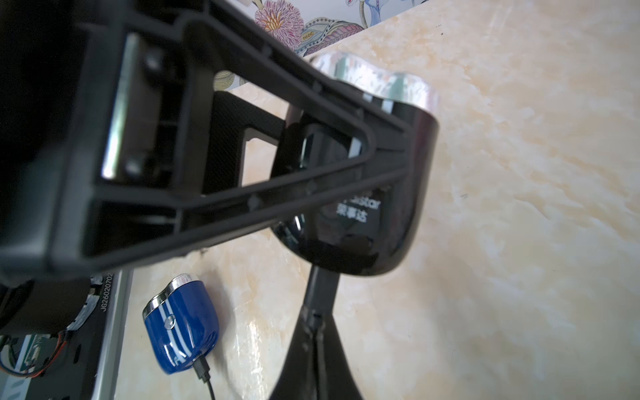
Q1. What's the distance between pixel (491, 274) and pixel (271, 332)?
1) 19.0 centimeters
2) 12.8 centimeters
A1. 1) 19.0 centimeters

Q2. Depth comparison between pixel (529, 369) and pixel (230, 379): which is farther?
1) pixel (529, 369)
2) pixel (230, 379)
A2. 2) pixel (230, 379)

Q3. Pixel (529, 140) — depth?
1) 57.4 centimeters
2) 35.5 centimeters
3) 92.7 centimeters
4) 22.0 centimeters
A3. 4) 22.0 centimeters

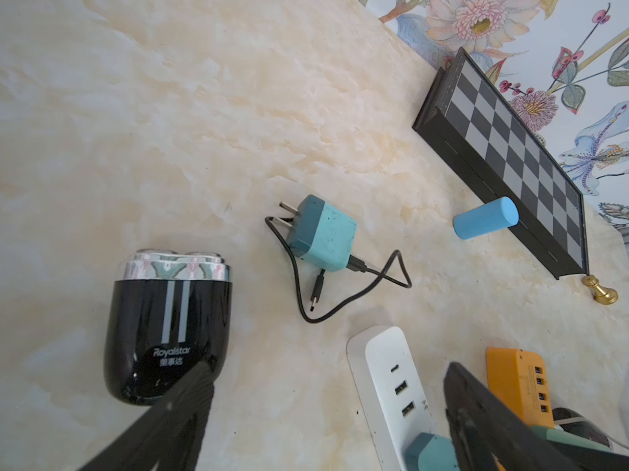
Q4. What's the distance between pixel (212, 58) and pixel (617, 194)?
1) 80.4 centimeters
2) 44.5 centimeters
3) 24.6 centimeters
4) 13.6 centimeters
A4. 1) 80.4 centimeters

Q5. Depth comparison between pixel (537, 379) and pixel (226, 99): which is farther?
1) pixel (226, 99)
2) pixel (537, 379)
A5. 2) pixel (537, 379)

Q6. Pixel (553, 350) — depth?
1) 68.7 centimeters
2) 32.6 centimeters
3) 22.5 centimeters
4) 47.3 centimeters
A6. 2) 32.6 centimeters

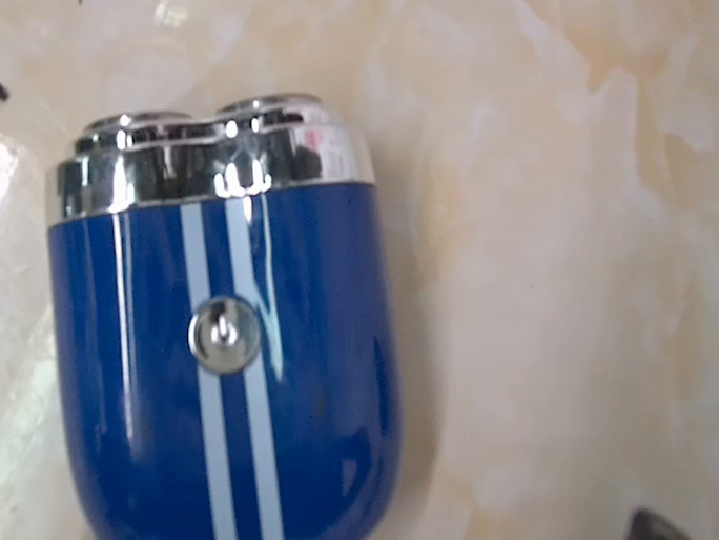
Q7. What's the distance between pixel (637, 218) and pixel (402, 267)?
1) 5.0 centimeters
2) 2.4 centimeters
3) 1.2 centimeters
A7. 1) 5.0 centimeters

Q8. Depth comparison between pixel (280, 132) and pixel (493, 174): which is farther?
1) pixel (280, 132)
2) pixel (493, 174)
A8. 2) pixel (493, 174)

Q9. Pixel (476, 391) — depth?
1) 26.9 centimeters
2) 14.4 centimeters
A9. 2) 14.4 centimeters

